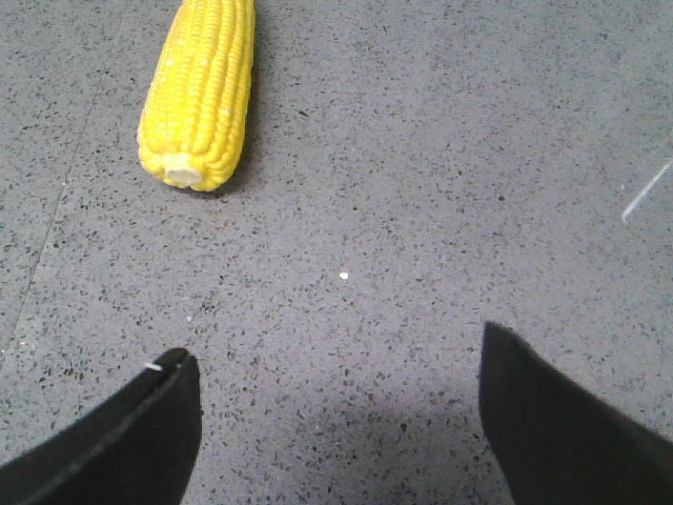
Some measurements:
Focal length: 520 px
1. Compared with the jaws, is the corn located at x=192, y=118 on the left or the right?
Going by the photo, left.
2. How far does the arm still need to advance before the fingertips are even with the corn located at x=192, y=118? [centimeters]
15.4 centimeters forward.
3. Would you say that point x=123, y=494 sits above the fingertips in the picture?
No.
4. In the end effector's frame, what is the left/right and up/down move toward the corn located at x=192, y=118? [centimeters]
It's 7.1 centimeters left and 3.8 centimeters up in the gripper's frame.
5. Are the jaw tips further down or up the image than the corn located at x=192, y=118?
The jaw tips are further down in the image.
